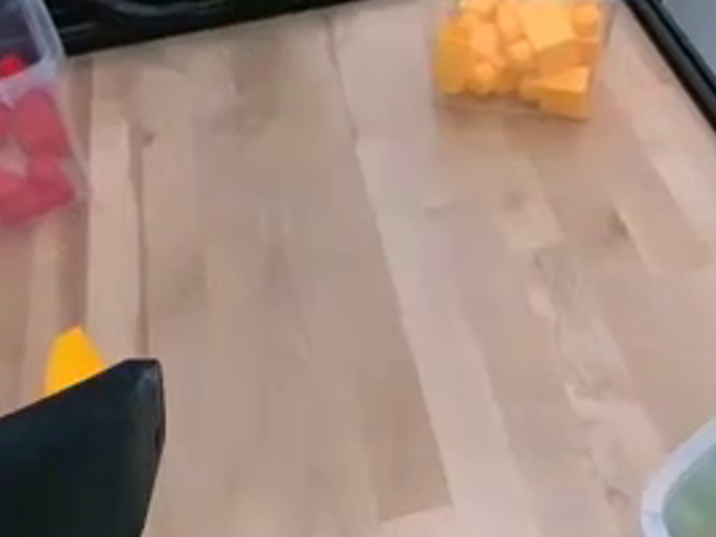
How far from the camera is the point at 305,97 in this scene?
0.81 m

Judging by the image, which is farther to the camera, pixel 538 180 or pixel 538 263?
pixel 538 180

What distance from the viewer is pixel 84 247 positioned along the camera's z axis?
720mm

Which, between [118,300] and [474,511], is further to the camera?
[118,300]

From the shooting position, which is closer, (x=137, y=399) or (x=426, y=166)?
(x=137, y=399)

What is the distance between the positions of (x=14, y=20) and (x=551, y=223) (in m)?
0.55

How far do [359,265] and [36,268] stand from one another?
26.6 centimetres

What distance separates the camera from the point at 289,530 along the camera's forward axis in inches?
21.49

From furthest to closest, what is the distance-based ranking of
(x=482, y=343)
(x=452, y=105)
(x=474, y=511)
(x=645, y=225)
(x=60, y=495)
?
(x=452, y=105), (x=645, y=225), (x=482, y=343), (x=474, y=511), (x=60, y=495)

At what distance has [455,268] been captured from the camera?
0.66 m

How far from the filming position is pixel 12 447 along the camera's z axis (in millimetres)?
78

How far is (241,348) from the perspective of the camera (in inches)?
25.14

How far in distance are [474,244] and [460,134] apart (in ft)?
0.42

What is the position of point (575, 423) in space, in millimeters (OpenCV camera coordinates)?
(144, 102, 570)

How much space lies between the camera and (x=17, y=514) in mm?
72

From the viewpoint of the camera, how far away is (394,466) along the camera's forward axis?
0.56 metres

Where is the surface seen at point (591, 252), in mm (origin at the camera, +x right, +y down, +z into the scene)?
(180, -12, 659)

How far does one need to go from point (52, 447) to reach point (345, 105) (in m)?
0.74

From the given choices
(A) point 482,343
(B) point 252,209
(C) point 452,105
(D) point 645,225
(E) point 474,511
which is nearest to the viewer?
(E) point 474,511

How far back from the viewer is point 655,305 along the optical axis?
62.1cm

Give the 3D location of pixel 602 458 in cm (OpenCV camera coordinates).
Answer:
(15.7, 12.2, 55.3)

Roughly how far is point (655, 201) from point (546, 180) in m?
0.09
